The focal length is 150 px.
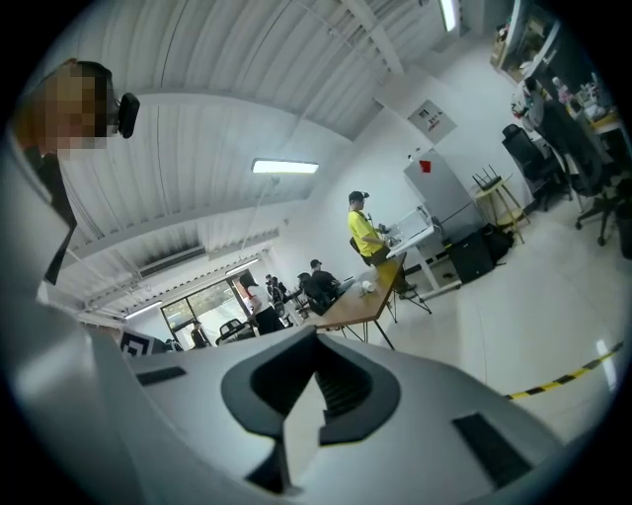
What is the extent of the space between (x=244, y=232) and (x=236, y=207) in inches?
54.47

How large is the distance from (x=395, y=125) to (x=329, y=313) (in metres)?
2.957

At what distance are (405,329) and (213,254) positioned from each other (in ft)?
13.760

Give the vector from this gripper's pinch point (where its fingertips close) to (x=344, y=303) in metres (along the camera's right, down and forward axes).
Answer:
(0.241, 0.385, 1.047)

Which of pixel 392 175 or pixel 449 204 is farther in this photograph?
pixel 392 175

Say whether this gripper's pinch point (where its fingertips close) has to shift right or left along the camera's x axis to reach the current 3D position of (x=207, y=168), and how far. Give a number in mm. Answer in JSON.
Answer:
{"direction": "left", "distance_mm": 1389}

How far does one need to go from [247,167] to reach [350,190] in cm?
193.7

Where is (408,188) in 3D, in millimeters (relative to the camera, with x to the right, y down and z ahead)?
(1541, -1007, 2127)

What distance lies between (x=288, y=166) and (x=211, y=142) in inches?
40.96

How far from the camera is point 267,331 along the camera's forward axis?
7.286ft

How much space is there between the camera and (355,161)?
2.566 metres

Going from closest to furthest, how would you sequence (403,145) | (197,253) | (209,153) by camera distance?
1. (209,153)
2. (403,145)
3. (197,253)

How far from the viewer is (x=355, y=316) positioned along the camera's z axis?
784 mm

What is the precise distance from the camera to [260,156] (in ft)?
6.286

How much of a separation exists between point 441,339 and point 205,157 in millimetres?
3070

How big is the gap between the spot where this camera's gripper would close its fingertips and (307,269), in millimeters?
4342

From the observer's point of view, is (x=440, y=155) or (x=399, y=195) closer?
(x=440, y=155)

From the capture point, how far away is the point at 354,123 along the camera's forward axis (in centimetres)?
222.2

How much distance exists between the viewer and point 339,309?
3.583 ft

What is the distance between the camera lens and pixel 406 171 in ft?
5.281

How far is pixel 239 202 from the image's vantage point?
247.3 centimetres

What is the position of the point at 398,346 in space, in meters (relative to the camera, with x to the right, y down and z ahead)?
(0.812, 0.952, 1.186)

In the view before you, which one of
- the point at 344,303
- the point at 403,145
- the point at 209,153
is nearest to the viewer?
the point at 344,303

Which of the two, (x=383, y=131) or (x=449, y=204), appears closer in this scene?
(x=449, y=204)

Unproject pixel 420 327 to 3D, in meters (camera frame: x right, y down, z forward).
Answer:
(1.060, 0.796, 1.215)

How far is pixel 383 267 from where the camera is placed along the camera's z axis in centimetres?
140.5

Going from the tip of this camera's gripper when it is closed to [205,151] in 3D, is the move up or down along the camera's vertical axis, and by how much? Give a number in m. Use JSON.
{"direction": "up", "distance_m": 1.214}
